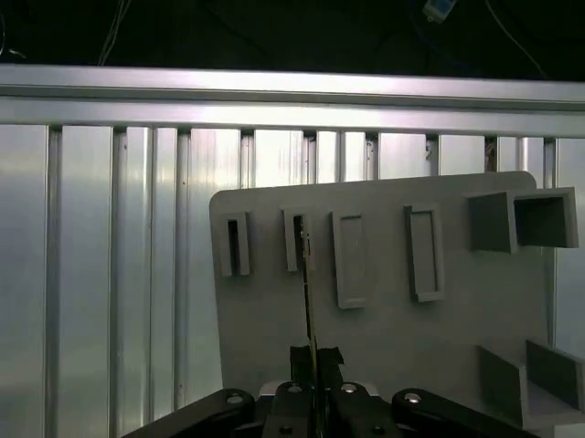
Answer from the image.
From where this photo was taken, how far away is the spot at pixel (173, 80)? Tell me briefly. In camera coordinates, the spot at pixel (173, 80) has a depth of 0.226 m.
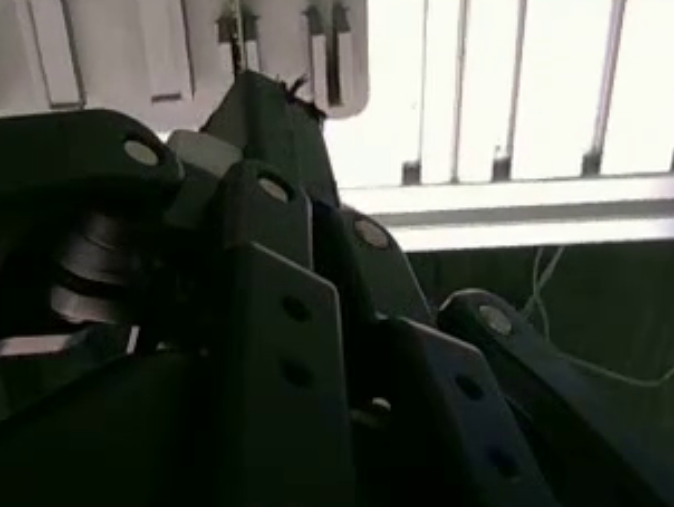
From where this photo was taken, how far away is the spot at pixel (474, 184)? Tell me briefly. In camera coordinates, the spot at pixel (474, 184) has a depth of 0.415 m.
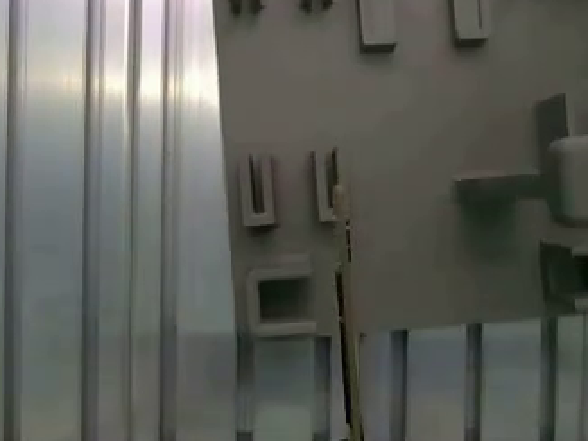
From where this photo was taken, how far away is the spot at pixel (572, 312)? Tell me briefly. In camera coordinates, the spot at pixel (572, 312) has a depth of 0.339 m.
